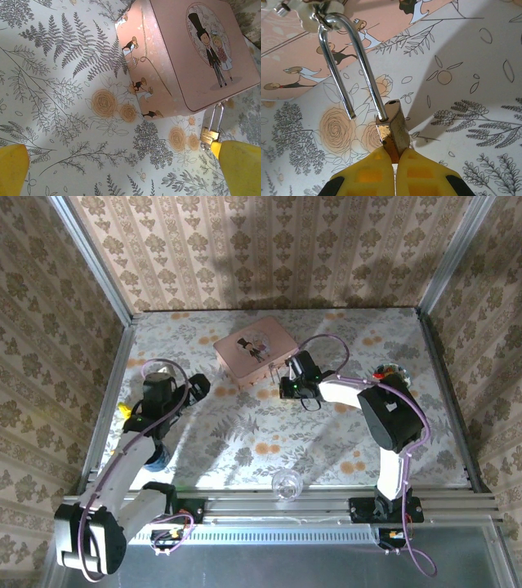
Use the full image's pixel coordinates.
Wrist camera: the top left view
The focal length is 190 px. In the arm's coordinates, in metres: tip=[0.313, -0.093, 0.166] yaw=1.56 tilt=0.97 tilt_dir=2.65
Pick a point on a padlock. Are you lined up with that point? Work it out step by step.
Padlock: pixel (209, 133)
Spot straight below the gripper: (48, 155)
Offset right in the picture ≈ 0.271 m
Offset up in the picture ≈ 0.033 m
Picture right, in the arm's axes = (cos(yaw), sin(yaw)) = (cos(1.56), sin(1.56)) = (0.011, 1.000)
Picture up, in the arm's axes = (-sin(yaw), cos(yaw)) = (-1.000, 0.011)
Move = offset right × picture right + offset up × picture up = 0.271 × (0.011, 1.000) + 0.033 × (-1.000, 0.011) = (-0.030, 0.271) m
New position = tip + move = (0.313, -0.093) + (-0.030, 0.271) = (0.283, 0.178) m
Length of the move = √((-0.030)² + 0.271²) = 0.273 m
Lined up (within 0.02 m)? 0.273 ≥ 0.02, so no
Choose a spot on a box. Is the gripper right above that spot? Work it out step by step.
Box: pixel (191, 47)
Spot straight below the gripper: (48, 155)
Offset right in the picture ≈ 0.158 m
Offset up in the picture ≈ 0.140 m
Picture right, in the arm's axes = (cos(yaw), sin(yaw)) = (cos(1.56), sin(1.56)) = (0.011, 1.000)
Picture up, in the arm's axes = (-sin(yaw), cos(yaw)) = (-1.000, 0.011)
Move = offset right × picture right + offset up × picture up = 0.158 × (0.011, 1.000) + 0.140 × (-1.000, 0.011) = (-0.138, 0.160) m
New position = tip + move = (0.313, -0.093) + (-0.138, 0.160) = (0.175, 0.067) m
Length of the move = √((-0.138)² + 0.160²) = 0.211 m
Lined up (within 0.02 m)? 0.211 ≥ 0.02, so no
